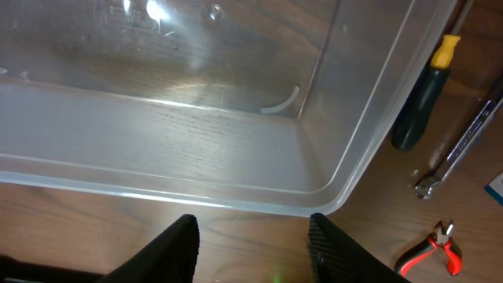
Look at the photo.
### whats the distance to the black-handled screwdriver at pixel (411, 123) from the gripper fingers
Roughly 0.19 meters.

